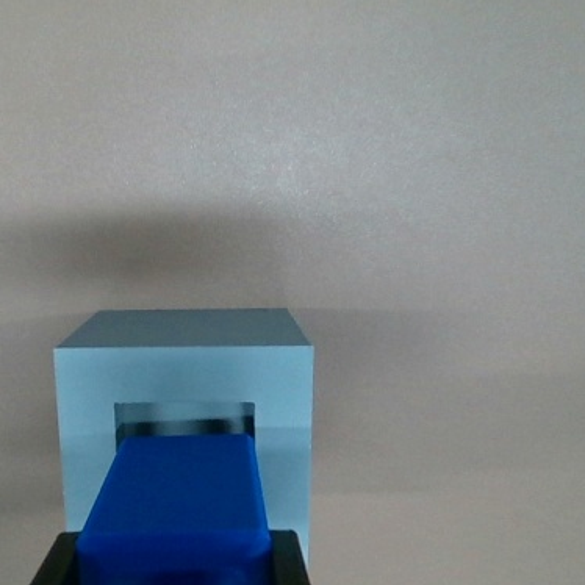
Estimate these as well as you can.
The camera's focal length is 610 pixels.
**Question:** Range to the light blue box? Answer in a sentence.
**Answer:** It's about 21.1 centimeters away.

